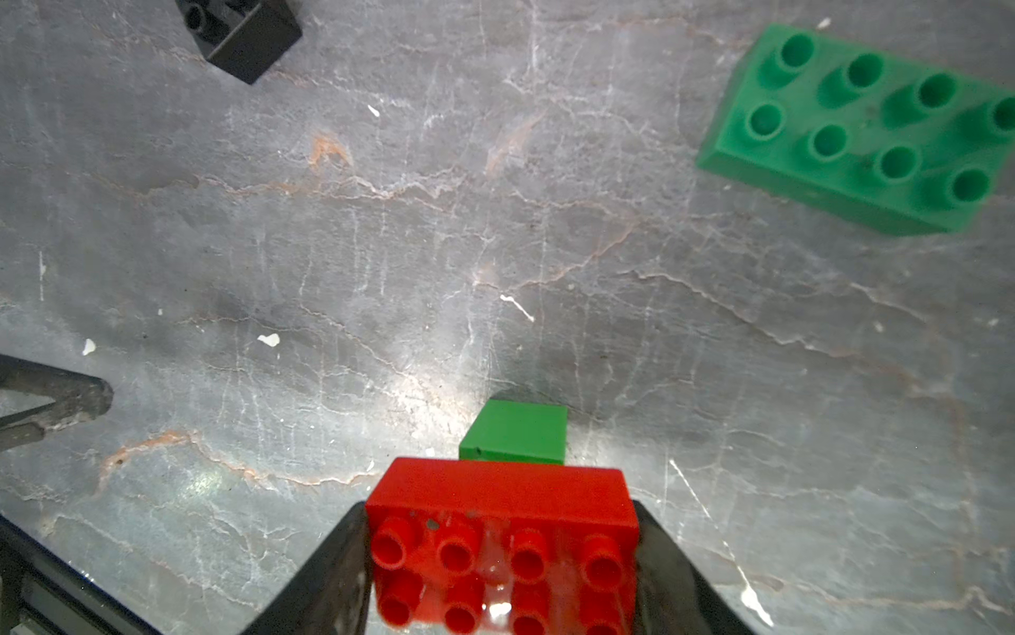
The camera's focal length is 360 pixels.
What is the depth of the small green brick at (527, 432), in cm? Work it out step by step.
Real span ≈ 3.3 cm
Edges: (469, 429), (566, 434)
Span in pixels = sqrt((566 - 469)^2 + (434 - 429)^2) = 97 px
Depth = focal length * real span / span in pixels = 360 * 3.3 / 97 = 12.2 cm
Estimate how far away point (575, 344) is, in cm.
13.4
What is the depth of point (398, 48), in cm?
13.5
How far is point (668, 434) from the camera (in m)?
0.13
